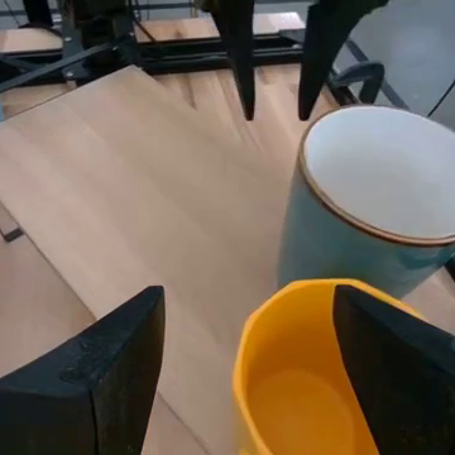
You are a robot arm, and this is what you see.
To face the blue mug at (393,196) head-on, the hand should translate 75 mm right and 2 mm up.
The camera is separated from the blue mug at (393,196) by 198 mm.
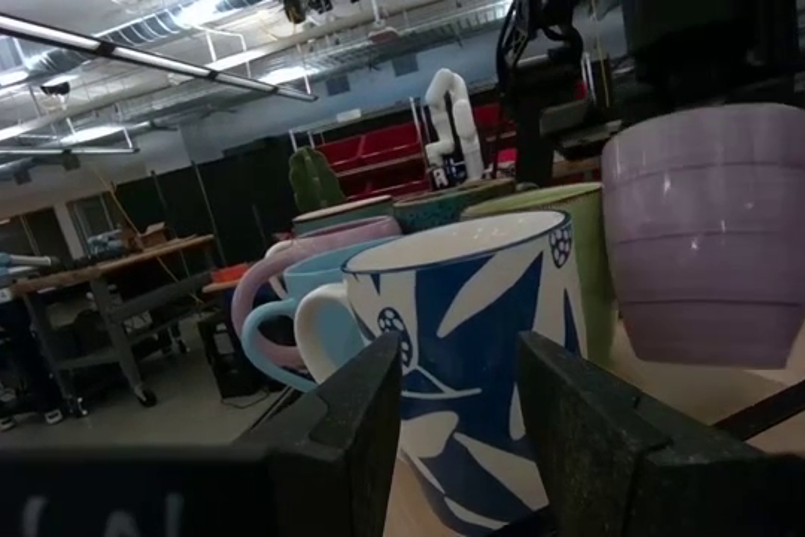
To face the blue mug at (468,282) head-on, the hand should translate 3 mm right and 5 mm up.
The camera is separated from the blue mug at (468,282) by 140 mm.
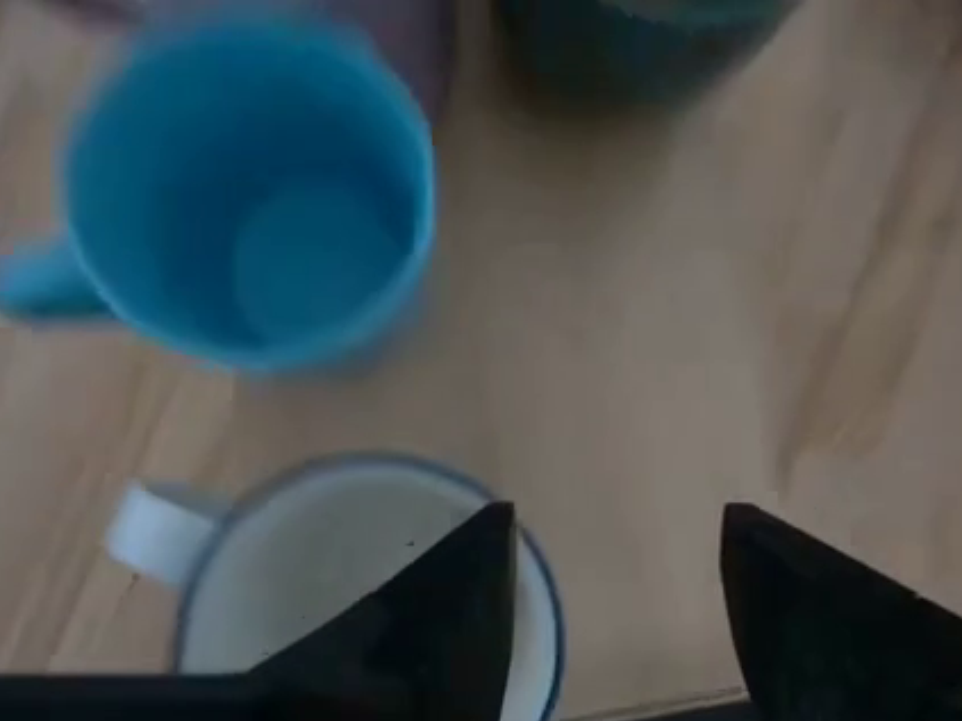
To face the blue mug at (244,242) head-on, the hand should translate 120 mm left and 26 mm up.
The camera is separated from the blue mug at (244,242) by 250 mm.
